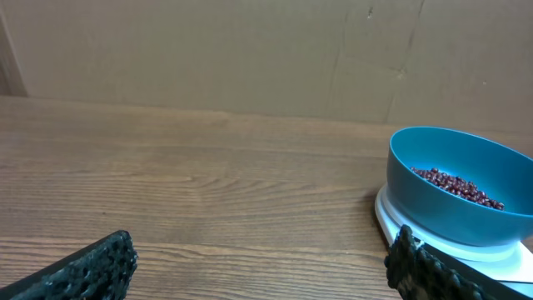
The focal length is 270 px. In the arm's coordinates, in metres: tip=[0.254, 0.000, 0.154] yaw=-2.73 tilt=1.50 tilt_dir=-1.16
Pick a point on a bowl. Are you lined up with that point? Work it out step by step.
Bowl: pixel (465, 155)
Going straight down, the gripper lands: below the picture
Error right in the picture ≈ 0.276 m
Error up in the picture ≈ 0.246 m
Picture right, in the arm's axes = (cos(yaw), sin(yaw)) = (cos(-2.73), sin(-2.73)) = (-0.916, -0.400)
Picture up, in the arm's axes = (-sin(yaw), cos(yaw)) = (0.400, -0.916)
Move = error right * picture right + error up * picture up = 0.276 * (-0.916, -0.400) + 0.246 * (0.400, -0.916) = (-0.154, -0.336) m
Goal = tip + move = (0.254, 0.000) + (-0.154, -0.336) = (0.100, -0.336) m
Distance to move = sqrt((-0.154)^2 + (-0.336)^2) = 0.370 m
Lined up (within 0.02 m)? 0.370 >= 0.02, so no
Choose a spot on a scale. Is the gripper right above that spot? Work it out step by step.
Scale: pixel (504, 262)
Going straight down, the gripper lands: below the picture
Error right in the picture ≈ 0.260 m
Error up in the picture ≈ 0.119 m
Picture right, in the arm's axes = (cos(yaw), sin(yaw)) = (cos(-2.73), sin(-2.73)) = (-0.916, -0.400)
Picture up, in the arm's axes = (-sin(yaw), cos(yaw)) = (0.400, -0.916)
Move = error right * picture right + error up * picture up = 0.260 * (-0.916, -0.400) + 0.119 * (0.400, -0.916) = (-0.191, -0.213) m
Goal = tip + move = (0.254, 0.000) + (-0.191, -0.213) = (0.063, -0.213) m
Distance to move = sqrt((-0.191)^2 + (-0.213)^2) = 0.286 m
Lined up (within 0.02 m)? 0.286 >= 0.02, so no
